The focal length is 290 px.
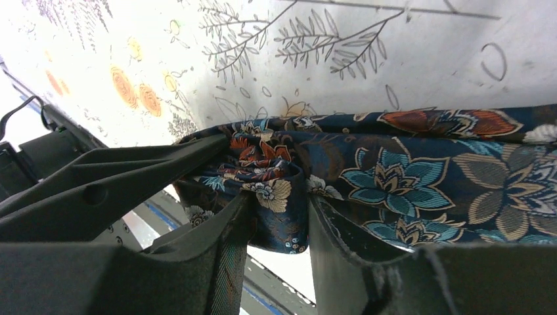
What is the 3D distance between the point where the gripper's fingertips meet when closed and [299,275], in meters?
0.092

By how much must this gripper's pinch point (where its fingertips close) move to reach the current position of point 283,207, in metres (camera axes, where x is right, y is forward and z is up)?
(0.002, -0.022, -0.002)

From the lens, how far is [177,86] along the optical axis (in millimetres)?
186

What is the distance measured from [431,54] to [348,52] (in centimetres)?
2.8

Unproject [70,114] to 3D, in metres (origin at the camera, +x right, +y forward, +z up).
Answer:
(-0.301, 0.401, 0.066)

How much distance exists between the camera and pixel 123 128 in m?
0.291

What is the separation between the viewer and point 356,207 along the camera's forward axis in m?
0.118

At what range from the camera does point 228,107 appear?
164 millimetres

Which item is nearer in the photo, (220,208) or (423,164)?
(423,164)

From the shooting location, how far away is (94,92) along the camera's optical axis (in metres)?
0.293

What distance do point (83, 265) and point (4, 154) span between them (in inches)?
18.08

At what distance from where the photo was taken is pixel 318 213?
106 millimetres

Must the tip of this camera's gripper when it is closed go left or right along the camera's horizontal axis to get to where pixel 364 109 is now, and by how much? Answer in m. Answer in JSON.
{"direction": "right", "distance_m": 0.033}

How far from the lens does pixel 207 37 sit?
0.145 meters

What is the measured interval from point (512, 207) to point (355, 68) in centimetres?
6.6

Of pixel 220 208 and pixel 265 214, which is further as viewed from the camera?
pixel 220 208

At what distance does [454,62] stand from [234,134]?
0.105m

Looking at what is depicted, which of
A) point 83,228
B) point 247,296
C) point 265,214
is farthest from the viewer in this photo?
point 247,296

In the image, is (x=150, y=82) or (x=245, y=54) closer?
(x=245, y=54)

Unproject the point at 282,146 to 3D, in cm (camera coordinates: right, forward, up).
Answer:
(0.0, 13.0, 0.7)

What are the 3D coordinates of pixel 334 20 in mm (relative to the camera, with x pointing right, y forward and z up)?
(19, 100, 50)

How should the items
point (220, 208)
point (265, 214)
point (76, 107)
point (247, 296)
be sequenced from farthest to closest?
point (76, 107) > point (247, 296) > point (220, 208) > point (265, 214)

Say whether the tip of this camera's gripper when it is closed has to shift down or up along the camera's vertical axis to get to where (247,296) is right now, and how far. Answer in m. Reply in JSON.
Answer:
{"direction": "down", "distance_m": 0.126}

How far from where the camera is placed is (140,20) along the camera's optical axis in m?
0.175

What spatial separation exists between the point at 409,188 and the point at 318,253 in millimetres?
39

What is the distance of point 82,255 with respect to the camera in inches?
1.30
